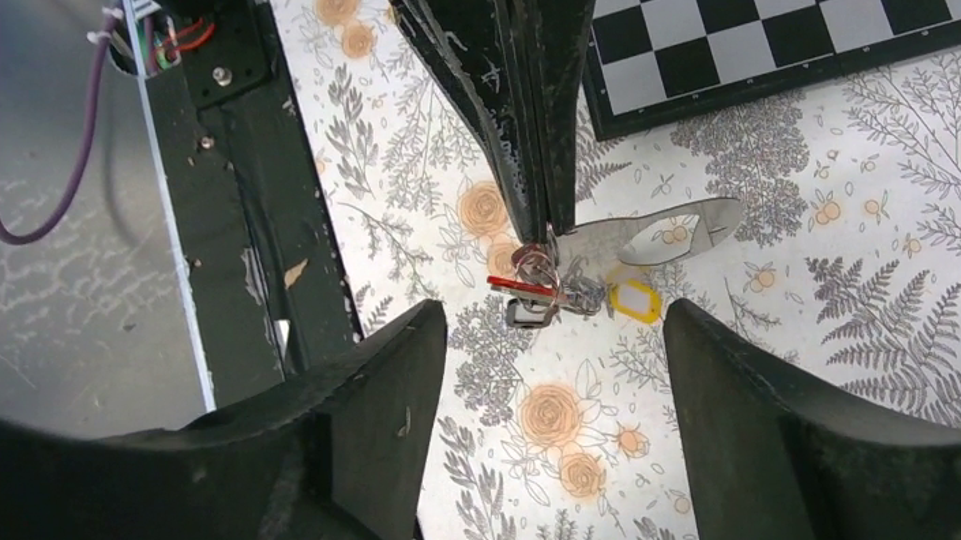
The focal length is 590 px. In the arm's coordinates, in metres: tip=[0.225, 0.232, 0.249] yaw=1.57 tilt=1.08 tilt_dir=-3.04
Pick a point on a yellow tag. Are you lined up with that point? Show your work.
Yellow tag: pixel (635, 300)
Spot straight below the gripper: (629, 337)
Error right in the image ~ 0.005 m
Error up in the image ~ 0.023 m
Image right, in the arm's axes = (cos(yaw), sin(yaw)) = (cos(1.57), sin(1.57)) = (0.001, 1.000)
Image up, in the arm's axes = (-sin(yaw), cos(yaw)) = (-1.000, 0.001)
Move = error right * image right + error up * image up = 0.005 * (0.001, 1.000) + 0.023 * (-1.000, 0.001) = (-0.023, 0.005) m
New position = tip + move = (0.225, 0.232) + (-0.023, 0.005) = (0.202, 0.237) m
Distance to move = sqrt((-0.023)**2 + 0.005**2) = 0.024 m
Lined up (within 0.02 m)? 0.024 >= 0.02, so no
